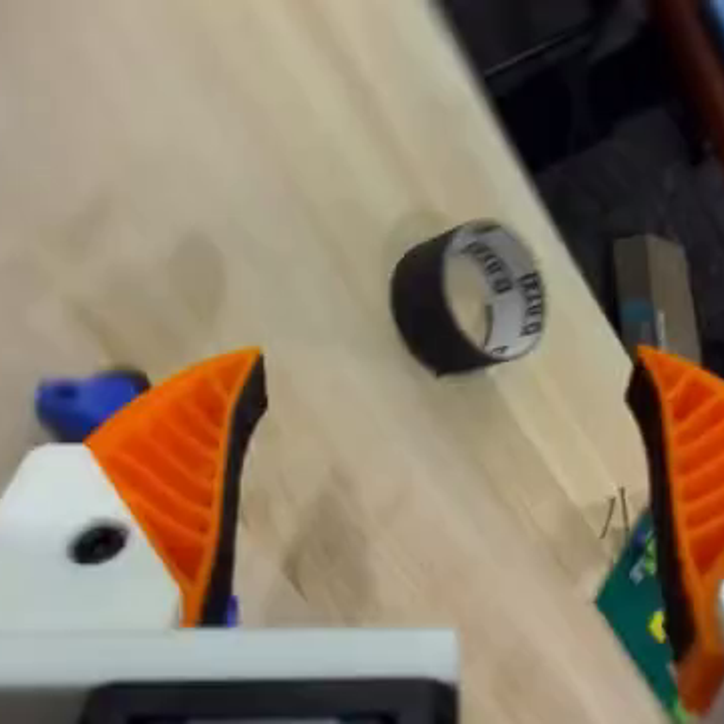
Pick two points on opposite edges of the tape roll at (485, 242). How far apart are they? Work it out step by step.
Real size: about 9.5 cm
Edges: (398, 327), (538, 271)
Size in pixels = sqrt((538 - 398)^2 + (327 - 271)^2) = 151 px
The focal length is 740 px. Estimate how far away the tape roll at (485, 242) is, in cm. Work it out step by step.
Distance from the camera = focal length * real size / size in pixels = 740 * 9.5 / 151 = 46.6 cm
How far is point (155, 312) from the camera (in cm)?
34.2
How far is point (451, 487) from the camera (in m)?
0.441
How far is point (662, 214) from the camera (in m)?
2.330
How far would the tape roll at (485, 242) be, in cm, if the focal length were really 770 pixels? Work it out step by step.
Distance from the camera = focal length * real size / size in pixels = 770 * 9.5 / 151 = 48.4 cm
